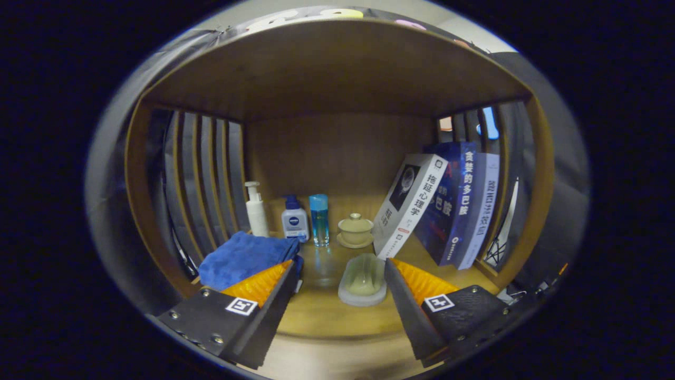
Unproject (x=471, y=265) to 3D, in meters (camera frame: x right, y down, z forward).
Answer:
(0.269, 0.163, 0.252)

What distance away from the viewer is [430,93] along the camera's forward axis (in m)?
0.22

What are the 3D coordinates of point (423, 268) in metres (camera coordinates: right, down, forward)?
(0.162, 0.163, 0.287)

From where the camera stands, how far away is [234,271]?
20.4 centimetres

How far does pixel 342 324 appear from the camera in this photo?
17.2cm

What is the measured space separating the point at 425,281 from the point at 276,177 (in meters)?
0.43

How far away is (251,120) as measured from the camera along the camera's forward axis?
37.1 centimetres

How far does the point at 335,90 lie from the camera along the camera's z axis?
0.804 feet

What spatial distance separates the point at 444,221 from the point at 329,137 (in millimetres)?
344

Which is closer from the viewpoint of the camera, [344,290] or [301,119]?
[344,290]

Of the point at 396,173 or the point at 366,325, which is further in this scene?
the point at 396,173

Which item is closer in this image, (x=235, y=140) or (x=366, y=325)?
(x=366, y=325)

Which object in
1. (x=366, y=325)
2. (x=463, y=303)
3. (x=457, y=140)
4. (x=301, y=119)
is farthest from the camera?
(x=301, y=119)

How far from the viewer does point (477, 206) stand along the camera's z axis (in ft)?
0.72

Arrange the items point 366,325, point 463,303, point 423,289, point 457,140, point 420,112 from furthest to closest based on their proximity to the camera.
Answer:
point 420,112, point 457,140, point 366,325, point 423,289, point 463,303

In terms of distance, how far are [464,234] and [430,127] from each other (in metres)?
0.34

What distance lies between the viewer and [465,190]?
233 mm

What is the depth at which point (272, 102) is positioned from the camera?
27.1 centimetres

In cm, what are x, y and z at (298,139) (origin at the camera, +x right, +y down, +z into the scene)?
(-11.1, -17.1, 41.1)

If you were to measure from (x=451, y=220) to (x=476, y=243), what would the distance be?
7.4 cm

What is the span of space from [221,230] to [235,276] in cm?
15.0

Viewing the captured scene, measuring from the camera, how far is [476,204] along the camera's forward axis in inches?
8.71

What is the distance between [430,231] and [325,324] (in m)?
0.30
